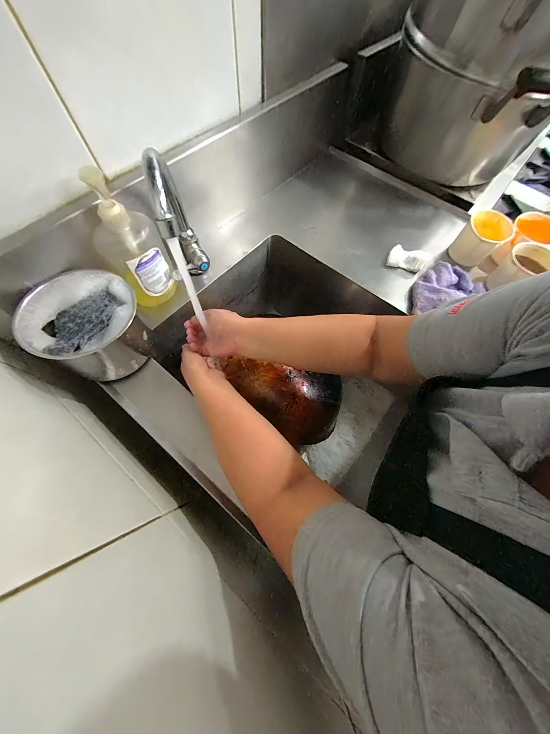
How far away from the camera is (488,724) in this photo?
0.10 meters

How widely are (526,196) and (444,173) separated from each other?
0.43m

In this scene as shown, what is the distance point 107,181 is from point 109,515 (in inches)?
17.91

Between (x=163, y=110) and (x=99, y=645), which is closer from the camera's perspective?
(x=99, y=645)

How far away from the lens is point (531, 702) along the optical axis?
0.09 metres

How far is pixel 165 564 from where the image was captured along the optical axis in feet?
0.75

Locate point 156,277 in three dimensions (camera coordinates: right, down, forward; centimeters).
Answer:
(-20.6, -15.6, 41.9)

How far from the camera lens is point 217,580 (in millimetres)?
285

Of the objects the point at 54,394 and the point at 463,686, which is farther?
the point at 54,394

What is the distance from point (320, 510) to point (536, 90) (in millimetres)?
771

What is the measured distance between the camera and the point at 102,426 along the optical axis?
0.40 meters

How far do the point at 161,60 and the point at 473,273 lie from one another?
2.243 ft

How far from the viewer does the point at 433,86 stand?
0.48 meters

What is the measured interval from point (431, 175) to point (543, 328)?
0.69 m

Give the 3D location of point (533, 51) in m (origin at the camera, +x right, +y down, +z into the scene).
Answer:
(0.433, -0.527, 0.403)

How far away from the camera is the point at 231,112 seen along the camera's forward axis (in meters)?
0.45

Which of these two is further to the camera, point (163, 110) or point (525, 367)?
point (163, 110)

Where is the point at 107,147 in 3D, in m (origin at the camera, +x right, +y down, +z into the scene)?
(-0.253, -0.332, 0.365)

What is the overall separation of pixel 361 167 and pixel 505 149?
314 mm

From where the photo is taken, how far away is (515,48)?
0.40m

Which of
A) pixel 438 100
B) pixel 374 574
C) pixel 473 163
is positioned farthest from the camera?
pixel 473 163

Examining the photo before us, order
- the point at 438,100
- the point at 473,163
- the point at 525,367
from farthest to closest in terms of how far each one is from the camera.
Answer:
the point at 473,163 > the point at 438,100 > the point at 525,367

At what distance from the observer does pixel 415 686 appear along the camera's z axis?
0.11m
